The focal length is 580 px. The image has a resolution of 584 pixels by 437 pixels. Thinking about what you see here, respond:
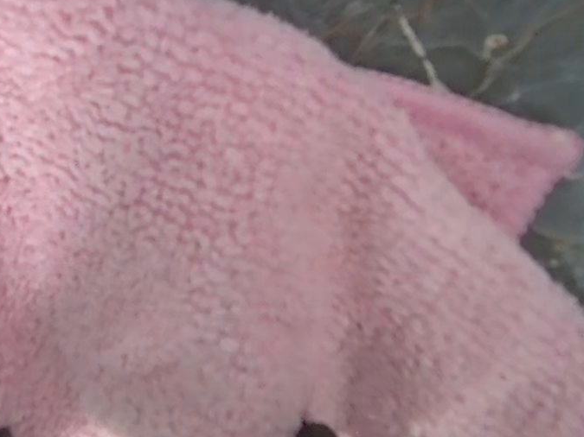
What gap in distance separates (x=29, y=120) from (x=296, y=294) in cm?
4.9

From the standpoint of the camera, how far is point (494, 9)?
97mm

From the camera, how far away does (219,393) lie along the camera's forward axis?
9.4 centimetres

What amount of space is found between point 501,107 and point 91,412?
8.1 centimetres

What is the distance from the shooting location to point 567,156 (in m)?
0.104

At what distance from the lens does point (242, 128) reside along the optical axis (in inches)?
3.47

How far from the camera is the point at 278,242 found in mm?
94

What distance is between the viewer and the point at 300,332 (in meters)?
0.097

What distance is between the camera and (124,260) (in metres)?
0.091

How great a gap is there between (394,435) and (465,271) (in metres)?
0.026

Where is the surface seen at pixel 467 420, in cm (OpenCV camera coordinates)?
(2.4, 2.7, 10.1)

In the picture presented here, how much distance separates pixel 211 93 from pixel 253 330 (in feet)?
0.114

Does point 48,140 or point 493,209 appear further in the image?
point 493,209

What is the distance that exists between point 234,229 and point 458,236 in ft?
0.111

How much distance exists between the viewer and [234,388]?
94mm

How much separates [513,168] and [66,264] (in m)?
0.074

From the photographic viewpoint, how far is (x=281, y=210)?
0.304 feet

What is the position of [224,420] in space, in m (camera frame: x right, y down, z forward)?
(-0.011, 0.028, 0.094)

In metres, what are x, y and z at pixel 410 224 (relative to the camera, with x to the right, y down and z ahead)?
(0.017, 0.000, 0.096)
